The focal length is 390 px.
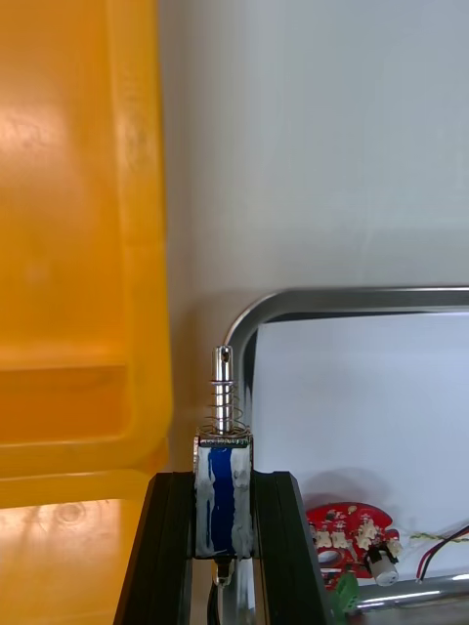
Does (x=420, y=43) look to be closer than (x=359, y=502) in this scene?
Yes

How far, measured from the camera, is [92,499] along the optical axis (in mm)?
161

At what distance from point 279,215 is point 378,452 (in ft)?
0.554

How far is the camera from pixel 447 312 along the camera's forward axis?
23.2cm

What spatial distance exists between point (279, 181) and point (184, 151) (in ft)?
0.175

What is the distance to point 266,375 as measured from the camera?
22.8 centimetres

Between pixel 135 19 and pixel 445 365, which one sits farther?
pixel 445 365

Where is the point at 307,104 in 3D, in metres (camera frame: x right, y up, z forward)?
(0.043, 0.105, 0.201)

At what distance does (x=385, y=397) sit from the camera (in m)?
0.244

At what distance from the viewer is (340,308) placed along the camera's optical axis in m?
0.197

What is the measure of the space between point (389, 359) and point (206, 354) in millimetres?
114

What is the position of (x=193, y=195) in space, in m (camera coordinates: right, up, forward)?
(-0.017, 0.057, 0.204)

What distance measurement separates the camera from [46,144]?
0.187m

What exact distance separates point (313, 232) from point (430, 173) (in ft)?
0.251

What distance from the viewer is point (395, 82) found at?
0.672 feet

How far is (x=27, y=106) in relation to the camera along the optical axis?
0.183m

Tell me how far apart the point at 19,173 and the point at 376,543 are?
31.3 centimetres

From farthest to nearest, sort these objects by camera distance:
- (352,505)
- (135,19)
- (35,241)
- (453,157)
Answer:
1. (352,505)
2. (453,157)
3. (35,241)
4. (135,19)

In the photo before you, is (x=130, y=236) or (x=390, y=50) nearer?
(x=130, y=236)

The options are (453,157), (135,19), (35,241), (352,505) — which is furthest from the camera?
(352,505)

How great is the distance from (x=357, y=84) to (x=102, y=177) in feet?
0.469

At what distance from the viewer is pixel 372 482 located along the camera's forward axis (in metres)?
0.258

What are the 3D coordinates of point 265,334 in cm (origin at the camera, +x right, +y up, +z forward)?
(2.3, -1.8, 22.1)
